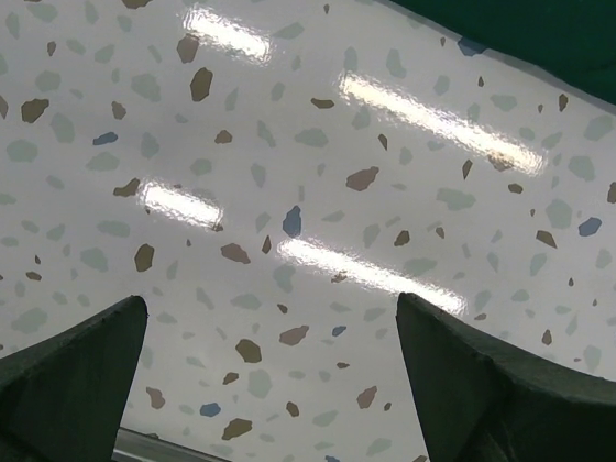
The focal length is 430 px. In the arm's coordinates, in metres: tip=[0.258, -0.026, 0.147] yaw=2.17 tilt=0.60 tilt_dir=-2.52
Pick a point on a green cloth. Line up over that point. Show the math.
Green cloth: pixel (563, 17)
Going straight down, the gripper lands at: (281, 217)
Error right in the image ≈ 0.161 m
Error up in the image ≈ 0.122 m
Image right, in the arm's axes = (cos(yaw), sin(yaw)) = (cos(2.17), sin(2.17)) = (-0.564, 0.826)
Image up, in the arm's axes = (-sin(yaw), cos(yaw)) = (-0.826, -0.564)
Move = error right * image right + error up * image up = 0.161 * (-0.564, 0.826) + 0.122 * (-0.826, -0.564) = (-0.192, 0.064) m
Target = tip + move = (0.258, -0.026) + (-0.192, 0.064) = (0.066, 0.038) m
Distance to move = sqrt((-0.192)^2 + 0.064^2) = 0.202 m
Lined up to begin with (within 0.02 m)? 0.202 >= 0.02, so no
